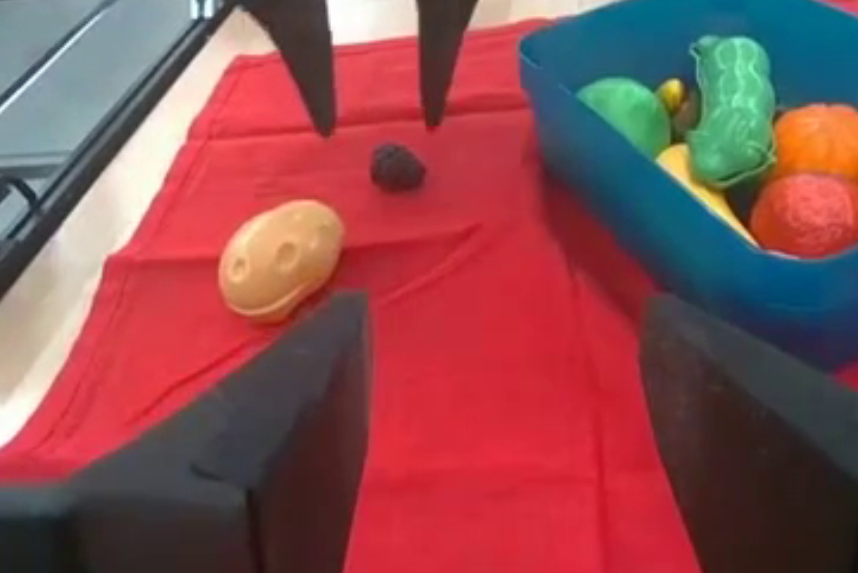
### Straight-line distance, gripper fingertips to the blue tupperware at (828, 307)?
1. 162 mm
2. 305 mm
3. 86 mm
4. 45 mm
1

### Does the end effector need a leftward or rightward shift to align with the small dark bumpy berry at (400, 172)?
1. right
2. left
2

### Compute the distance along the gripper's forward axis from the finger tips to the small dark bumpy berry at (400, 172).
1. 270 mm
2. 155 mm
1

